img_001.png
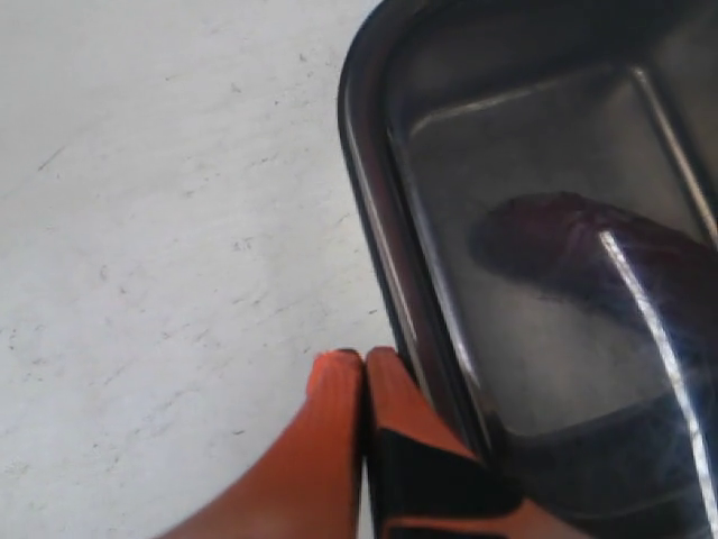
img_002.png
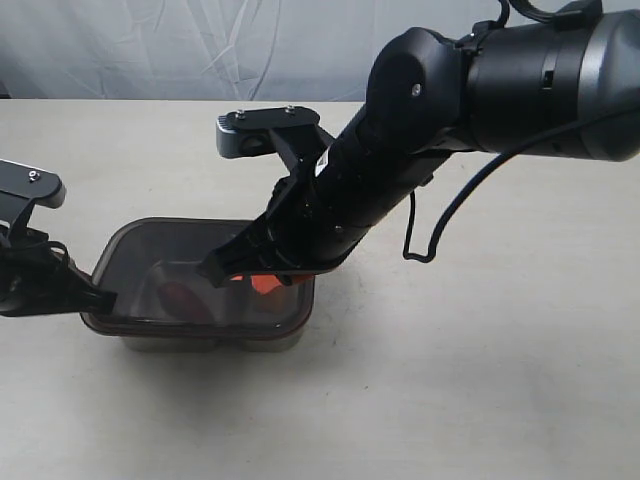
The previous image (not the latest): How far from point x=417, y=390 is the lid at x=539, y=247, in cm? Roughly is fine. 11 centimetres
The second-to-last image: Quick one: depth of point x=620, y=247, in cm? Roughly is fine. 19 centimetres
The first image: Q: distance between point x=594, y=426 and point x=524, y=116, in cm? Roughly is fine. 11 centimetres
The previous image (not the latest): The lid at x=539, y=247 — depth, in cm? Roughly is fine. 19 centimetres
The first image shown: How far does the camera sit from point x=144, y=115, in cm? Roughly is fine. 21 centimetres
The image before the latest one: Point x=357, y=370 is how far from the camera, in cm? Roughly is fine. 10 centimetres
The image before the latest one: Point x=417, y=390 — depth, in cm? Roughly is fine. 10 centimetres
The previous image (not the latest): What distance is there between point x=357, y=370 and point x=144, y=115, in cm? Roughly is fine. 15 centimetres
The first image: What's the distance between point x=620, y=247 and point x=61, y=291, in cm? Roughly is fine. 19 centimetres
